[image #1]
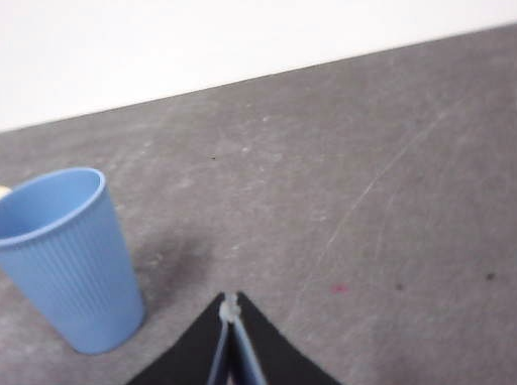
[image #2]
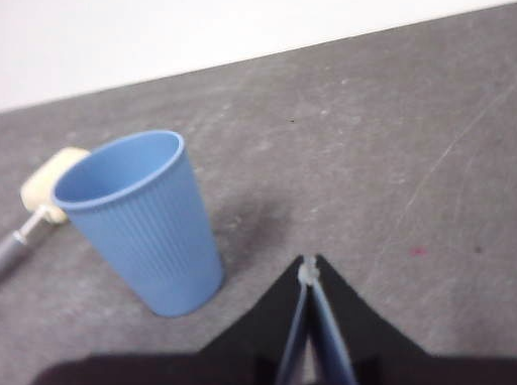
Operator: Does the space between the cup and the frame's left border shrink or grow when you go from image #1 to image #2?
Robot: Grow.
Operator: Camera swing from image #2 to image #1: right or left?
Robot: Right.
